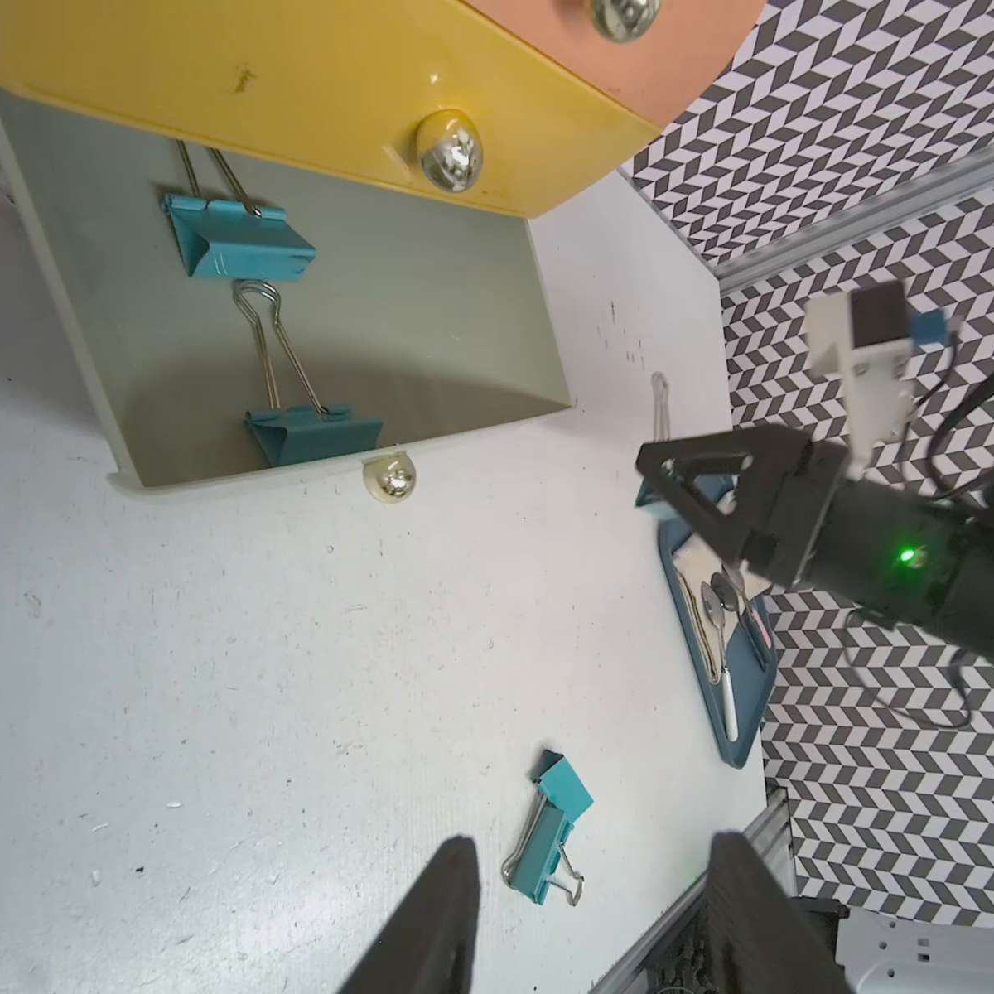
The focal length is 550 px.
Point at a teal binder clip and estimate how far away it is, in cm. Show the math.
Position in the image: (235, 239)
Edge pixels: (185, 267), (248, 198)
Apparent size = √((248 - 185)² + (267 - 198)²) = 93 px
True size ≈ 4.3 cm
Depth = focal length · true size / apparent size = 550 · 4.3 / 93 = 25.4 cm
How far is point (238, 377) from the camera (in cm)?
26.0
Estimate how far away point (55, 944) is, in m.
0.193
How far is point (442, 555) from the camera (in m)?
0.356
